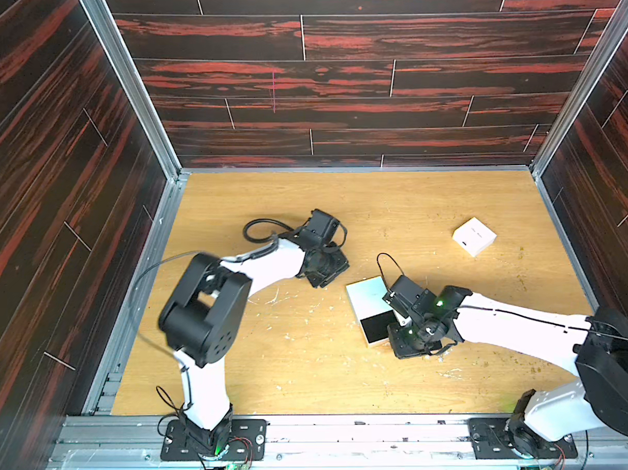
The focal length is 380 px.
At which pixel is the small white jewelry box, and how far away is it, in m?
(473, 237), 1.030 m
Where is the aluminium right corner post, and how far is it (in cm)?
(600, 59), 93.1 cm
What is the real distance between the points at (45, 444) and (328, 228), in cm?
68.4
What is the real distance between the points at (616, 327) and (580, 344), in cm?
4.8
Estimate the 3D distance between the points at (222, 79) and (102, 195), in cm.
40.7
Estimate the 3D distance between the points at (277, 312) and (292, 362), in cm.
12.6
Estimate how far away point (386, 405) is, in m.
0.799
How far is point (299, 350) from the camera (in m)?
0.871
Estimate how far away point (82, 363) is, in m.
0.832
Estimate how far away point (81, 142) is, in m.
0.823
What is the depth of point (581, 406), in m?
0.503
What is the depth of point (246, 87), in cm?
100.2
